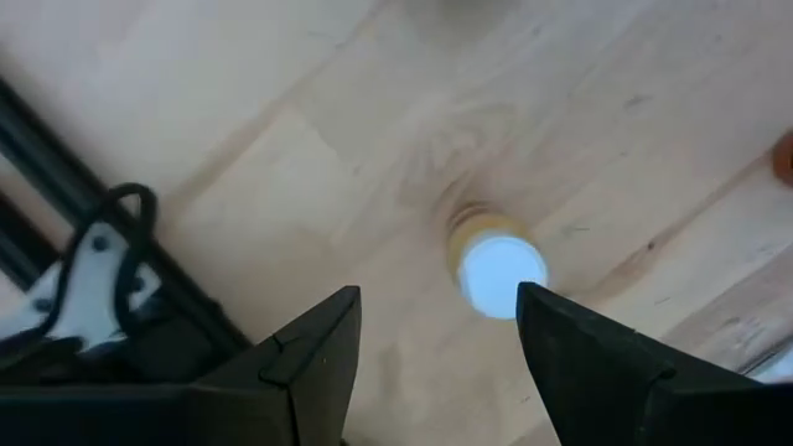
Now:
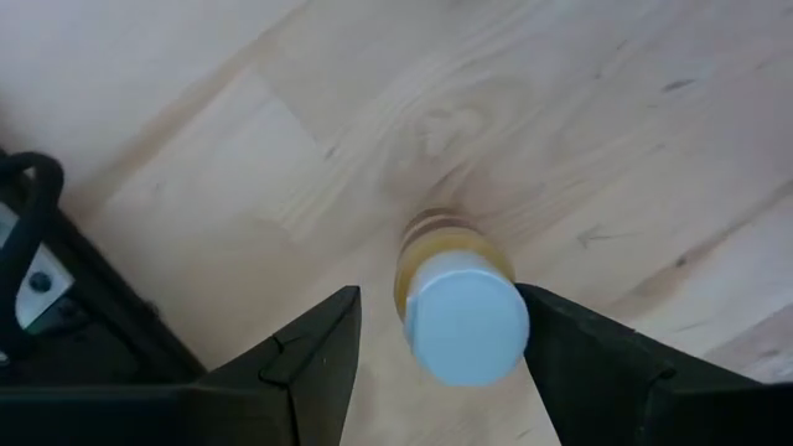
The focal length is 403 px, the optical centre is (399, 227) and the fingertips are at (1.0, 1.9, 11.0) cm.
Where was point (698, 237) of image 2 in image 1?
[661, 225]
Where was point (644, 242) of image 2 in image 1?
[618, 230]
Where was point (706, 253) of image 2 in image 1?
[672, 238]
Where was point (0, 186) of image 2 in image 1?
[107, 211]
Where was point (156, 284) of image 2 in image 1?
[220, 284]
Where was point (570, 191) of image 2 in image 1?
[553, 191]
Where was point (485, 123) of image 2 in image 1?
[480, 140]
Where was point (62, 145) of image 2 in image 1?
[145, 177]
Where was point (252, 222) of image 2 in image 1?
[298, 231]
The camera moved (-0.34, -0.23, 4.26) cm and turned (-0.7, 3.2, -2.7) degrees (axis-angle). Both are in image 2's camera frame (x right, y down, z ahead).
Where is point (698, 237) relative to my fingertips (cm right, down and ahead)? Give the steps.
In image 1: (661, 225)
Lens distortion: small
With the camera's turn undone = (661, 225) rotated by (0.7, -3.2, 2.7) degrees = (630, 232)
Disparity in x = 630 - 698 = -68 px
Pixels from centre = 630 - 399 = 231 px
Depth = (focal length · move right - pixels from centre · move ahead) / disparity = (403 · (-0.34) - 231 · 4.26) / (-68) = (-137.02 - 984.06) / (-68) = -1121.08 / (-68) = 16.5 cm
Right of the camera ≈ 12.4 cm
Down from the camera ≈ 0.4 cm
From the fingertips = (right, down, depth) - fingertips = (12.4, 0.4, 16.5) - (1.0, 1.9, 11.0) = (11.4, -1.5, 5.5) cm
If I closed now, would that point be between the fingertips? no
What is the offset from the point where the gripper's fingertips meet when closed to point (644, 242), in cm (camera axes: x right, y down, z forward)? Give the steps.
In image 1: (618, 230)
Lens distortion: small
With the camera's turn undone = (618, 230) rotated by (0.7, -3.2, 2.7) degrees = (589, 235)
Disparity in x = 589 - 644 = -55 px
Pixels from centre = 589 - 399 = 190 px
Depth = (focal length · move right - pixels from centre · move ahead) / disparity = (403 · (-0.34) - 190 · 4.26) / (-55) = (-137.02 - 809.4) / (-55) = -946.42 / (-55) = 17.2 cm
Right of the camera = (x - centre x) · depth / focal length = (644 - 399) · 17.2 / 403 = 10.5 cm
Down from the camera = (y - centre y) · depth / focal length = (242 - 227) · 17.2 / 403 = 0.6 cm
From the fingertips = (right, down, depth) - fingertips = (10.5, 0.6, 17.2) - (1.0, 1.9, 11.0) = (9.5, -1.3, 6.2) cm
If I closed now, would that point be between the fingertips? no
